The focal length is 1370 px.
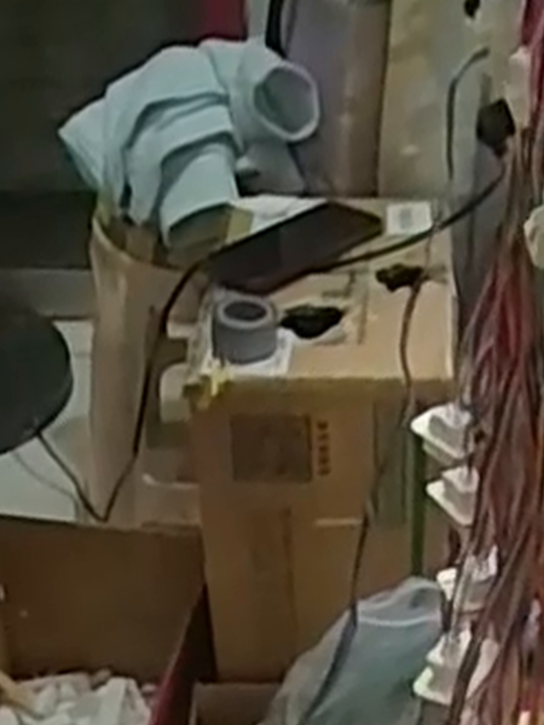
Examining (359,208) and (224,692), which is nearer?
(224,692)

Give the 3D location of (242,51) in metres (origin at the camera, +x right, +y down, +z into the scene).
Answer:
(-0.036, -0.367, 1.662)

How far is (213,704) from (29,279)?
1285mm

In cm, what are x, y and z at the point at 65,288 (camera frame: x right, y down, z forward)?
(-36.1, -12.9, 240.2)

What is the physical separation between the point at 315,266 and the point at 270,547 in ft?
0.89

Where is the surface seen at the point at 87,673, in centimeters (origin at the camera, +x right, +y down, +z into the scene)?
(-20.8, 34.9, 151.4)

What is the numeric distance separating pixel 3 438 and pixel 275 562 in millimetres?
858

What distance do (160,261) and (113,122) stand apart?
237mm

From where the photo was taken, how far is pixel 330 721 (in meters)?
1.13

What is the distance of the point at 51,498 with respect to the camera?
6.155ft

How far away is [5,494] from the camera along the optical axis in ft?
6.35

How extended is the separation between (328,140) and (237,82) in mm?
130

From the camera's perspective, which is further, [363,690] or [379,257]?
[379,257]

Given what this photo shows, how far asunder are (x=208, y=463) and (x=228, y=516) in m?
0.06

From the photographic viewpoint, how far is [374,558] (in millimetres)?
1171

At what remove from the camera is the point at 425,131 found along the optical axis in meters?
1.50

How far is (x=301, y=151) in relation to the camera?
1594 mm

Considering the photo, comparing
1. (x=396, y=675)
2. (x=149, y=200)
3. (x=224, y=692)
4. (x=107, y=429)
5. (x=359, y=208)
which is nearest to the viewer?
(x=396, y=675)

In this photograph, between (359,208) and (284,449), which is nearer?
(284,449)

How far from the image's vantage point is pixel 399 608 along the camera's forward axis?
3.394 feet

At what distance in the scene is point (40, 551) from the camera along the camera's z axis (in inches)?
58.08

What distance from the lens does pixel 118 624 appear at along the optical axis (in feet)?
4.91

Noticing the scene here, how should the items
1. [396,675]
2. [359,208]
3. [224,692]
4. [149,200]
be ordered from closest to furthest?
[396,675] → [224,692] → [359,208] → [149,200]
